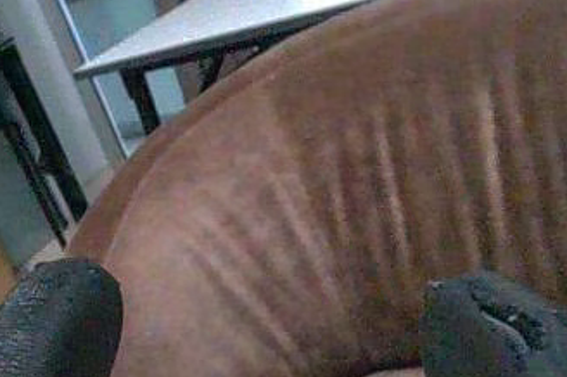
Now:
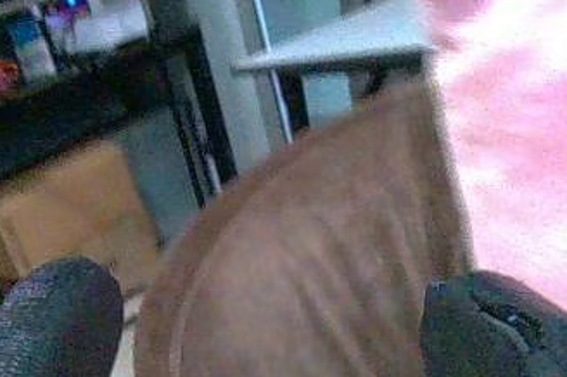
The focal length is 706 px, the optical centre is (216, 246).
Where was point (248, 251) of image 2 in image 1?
[146, 236]
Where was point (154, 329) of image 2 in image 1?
hidden
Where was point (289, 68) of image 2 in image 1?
[134, 63]
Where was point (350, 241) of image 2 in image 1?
[239, 209]
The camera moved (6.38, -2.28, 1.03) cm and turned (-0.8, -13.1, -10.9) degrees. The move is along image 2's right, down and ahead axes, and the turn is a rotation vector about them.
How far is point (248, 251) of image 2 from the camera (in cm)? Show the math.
Match in image 1: (146, 236)
Lens distortion: small
Corrected for the turn = (146, 236) rotated by (0.8, 13.1, 10.9) degrees = (311, 228)
Disparity in x = 311 - 248 = 63 px
Pixels from centre = 311 - 216 = 95 px
Depth = (focal length × move right - pixels from centre × move ahead) / disparity = (706 × 6.38 - 95 × 1.03) / 63 = (4504.28 - 97.85) / 63 = 4406.43 / 63 = 69.9 cm
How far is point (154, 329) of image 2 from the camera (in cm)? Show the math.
Match in image 1: hidden, so can't triangulate
Estimated depth ≈ 70.7 cm
